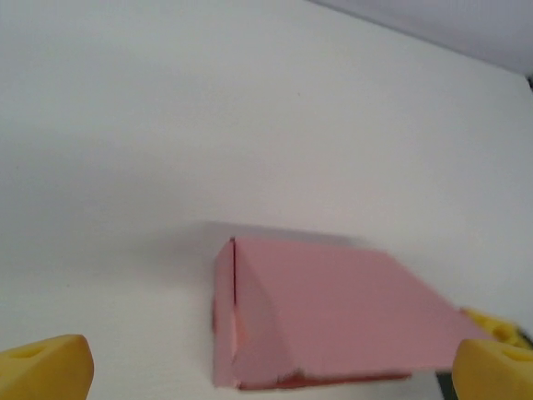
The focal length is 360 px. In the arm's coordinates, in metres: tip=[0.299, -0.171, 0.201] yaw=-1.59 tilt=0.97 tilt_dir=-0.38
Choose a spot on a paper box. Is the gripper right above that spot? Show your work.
Paper box: pixel (398, 334)
Going straight down, the gripper lands at: (155, 372)
Error right in the picture ≈ 0.113 m
Error up in the picture ≈ 0.019 m
Picture right, in the arm's axes = (cos(yaw), sin(yaw)) = (cos(-1.59), sin(-1.59)) = (-0.019, -1.000)
Picture up, in the arm's axes = (-sin(yaw), cos(yaw)) = (1.000, -0.019)
Move = error right × picture right + error up × picture up = 0.113 × (-0.019, -1.000) + 0.019 × (1.000, -0.019) = (0.017, -0.113) m
New position = tip + move = (0.299, -0.171) + (0.017, -0.113) = (0.316, -0.284) m
Distance to move = √(0.017² + (-0.113)²) = 0.114 m
Lined up (within 0.02 m)? 0.114 ≥ 0.02, so no
